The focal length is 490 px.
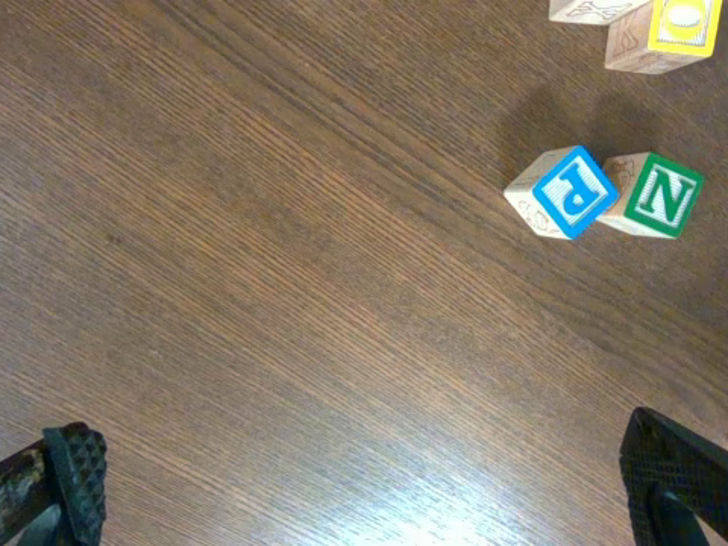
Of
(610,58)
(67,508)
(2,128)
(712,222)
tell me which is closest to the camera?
(67,508)

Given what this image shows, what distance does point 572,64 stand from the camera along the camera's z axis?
238 millimetres

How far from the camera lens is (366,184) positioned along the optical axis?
23.3 centimetres

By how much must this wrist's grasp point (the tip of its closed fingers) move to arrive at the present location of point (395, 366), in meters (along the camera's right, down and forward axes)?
(0.019, 0.013, 0.152)

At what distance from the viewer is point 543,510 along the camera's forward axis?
0.884 ft

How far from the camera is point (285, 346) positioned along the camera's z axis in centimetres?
23.9

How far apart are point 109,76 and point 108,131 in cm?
2.4

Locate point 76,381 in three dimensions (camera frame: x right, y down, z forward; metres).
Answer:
(-0.136, 0.051, 0.228)

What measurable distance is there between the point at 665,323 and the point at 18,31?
13.33 inches

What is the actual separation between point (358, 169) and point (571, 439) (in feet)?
0.595

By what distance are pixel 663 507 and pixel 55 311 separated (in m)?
0.239

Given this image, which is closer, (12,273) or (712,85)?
(12,273)

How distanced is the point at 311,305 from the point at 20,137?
14.9cm

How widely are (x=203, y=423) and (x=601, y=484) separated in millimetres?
215

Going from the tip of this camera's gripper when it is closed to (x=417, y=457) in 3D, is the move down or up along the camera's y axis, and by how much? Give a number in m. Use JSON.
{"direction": "down", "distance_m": 0.062}

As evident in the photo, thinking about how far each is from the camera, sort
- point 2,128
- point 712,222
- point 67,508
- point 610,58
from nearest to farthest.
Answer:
point 67,508 → point 2,128 → point 610,58 → point 712,222

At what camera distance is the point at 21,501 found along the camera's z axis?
0.067 m

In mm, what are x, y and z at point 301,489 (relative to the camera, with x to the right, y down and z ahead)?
(-32, 111, 250)

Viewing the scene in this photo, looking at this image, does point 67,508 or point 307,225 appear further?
point 307,225

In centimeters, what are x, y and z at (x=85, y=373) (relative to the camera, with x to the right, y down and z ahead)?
(-13.2, 4.8, 22.8)

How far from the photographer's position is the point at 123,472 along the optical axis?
23.7cm

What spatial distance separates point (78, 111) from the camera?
8.34 inches

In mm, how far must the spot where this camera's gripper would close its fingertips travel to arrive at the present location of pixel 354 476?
173

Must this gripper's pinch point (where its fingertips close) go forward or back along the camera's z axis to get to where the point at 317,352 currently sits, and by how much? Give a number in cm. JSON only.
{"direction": "forward", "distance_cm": 14.6}

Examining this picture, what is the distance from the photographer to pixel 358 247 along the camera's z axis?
23.7 centimetres

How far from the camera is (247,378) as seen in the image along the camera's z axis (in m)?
0.239
